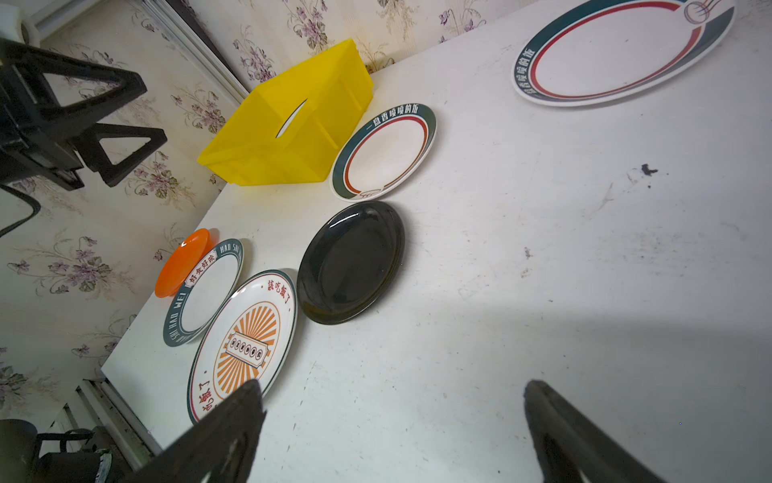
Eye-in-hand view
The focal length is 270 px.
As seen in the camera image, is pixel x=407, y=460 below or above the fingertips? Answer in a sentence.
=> Pixel x=407, y=460 appears below the fingertips in the camera image.
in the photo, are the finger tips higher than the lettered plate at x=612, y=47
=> No.
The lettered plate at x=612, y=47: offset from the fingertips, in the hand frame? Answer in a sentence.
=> It needs 24.5 cm to the right, 13.0 cm up and 28.6 cm forward.
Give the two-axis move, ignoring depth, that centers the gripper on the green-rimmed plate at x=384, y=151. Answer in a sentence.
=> Move 0.5 cm to the left and 1.4 cm up to align with the green-rimmed plate at x=384, y=151.
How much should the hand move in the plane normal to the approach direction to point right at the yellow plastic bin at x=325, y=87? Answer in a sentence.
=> It needs 9.9 cm to the left and 9.6 cm up.
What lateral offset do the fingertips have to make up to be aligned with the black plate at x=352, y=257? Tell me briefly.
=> Approximately 4.3 cm to the left.
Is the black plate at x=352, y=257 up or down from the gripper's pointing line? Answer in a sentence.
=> In the gripper's own frame, the vertical direction toward the black plate at x=352, y=257 is down.
